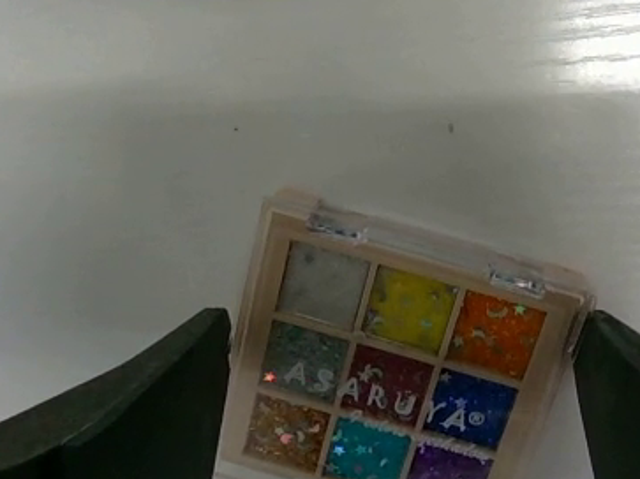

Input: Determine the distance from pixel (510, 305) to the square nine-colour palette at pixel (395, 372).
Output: 2.8 centimeters.
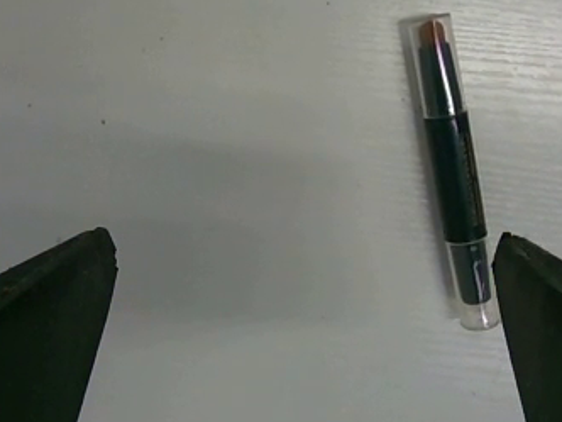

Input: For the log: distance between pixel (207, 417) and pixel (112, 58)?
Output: 14.8 centimeters.
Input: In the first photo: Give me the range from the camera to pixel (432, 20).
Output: 13.2 centimeters.
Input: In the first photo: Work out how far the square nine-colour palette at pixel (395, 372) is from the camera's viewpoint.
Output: 14.4 centimeters.
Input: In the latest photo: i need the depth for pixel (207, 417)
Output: 28.1 centimeters.
